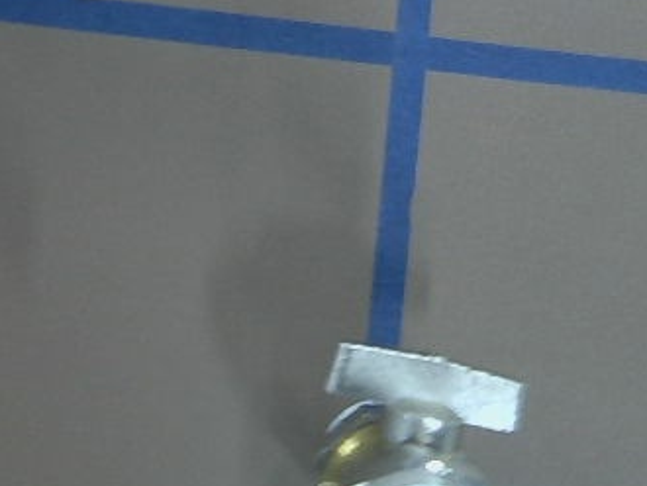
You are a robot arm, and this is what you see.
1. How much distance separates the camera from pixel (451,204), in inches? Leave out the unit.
10.6
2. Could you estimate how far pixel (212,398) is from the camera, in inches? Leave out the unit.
10.7
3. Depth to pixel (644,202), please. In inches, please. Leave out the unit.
10.7
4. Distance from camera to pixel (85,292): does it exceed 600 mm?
no
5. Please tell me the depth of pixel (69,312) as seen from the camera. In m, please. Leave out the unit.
0.267
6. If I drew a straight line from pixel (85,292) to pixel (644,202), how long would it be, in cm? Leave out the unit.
16.7
